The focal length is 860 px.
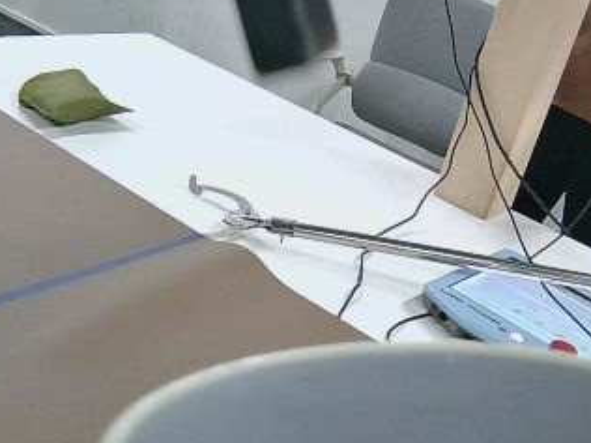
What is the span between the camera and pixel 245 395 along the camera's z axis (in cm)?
16.0

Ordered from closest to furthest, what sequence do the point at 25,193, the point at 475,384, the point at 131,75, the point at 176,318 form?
the point at 475,384, the point at 176,318, the point at 25,193, the point at 131,75

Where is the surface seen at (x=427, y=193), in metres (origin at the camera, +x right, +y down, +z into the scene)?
(0.198, -0.042, 1.289)

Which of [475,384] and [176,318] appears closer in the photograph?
[475,384]

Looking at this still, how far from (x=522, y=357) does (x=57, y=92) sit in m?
1.137

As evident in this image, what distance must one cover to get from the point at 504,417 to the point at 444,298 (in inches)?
31.33

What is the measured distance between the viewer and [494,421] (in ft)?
0.545

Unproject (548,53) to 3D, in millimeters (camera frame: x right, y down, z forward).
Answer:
(351, -233, 1185)

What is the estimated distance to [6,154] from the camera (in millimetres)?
849

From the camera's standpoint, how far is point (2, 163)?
32.50 inches

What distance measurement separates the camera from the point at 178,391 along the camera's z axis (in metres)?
0.154

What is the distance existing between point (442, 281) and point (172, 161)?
41.7cm

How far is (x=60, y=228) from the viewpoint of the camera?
0.741m

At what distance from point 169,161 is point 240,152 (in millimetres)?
135

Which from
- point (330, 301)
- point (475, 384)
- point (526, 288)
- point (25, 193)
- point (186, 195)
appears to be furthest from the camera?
point (186, 195)

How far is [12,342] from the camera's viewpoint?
1.928 ft

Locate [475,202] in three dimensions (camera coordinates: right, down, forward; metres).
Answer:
(0.268, -0.028, 1.270)

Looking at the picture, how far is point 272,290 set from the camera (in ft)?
2.378

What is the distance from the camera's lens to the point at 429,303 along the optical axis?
0.967m

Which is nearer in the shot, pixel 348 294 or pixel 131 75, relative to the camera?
pixel 348 294

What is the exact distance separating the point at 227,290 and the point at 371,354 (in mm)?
551

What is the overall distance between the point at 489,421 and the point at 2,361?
18.23 inches

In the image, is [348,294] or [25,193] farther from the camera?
[348,294]
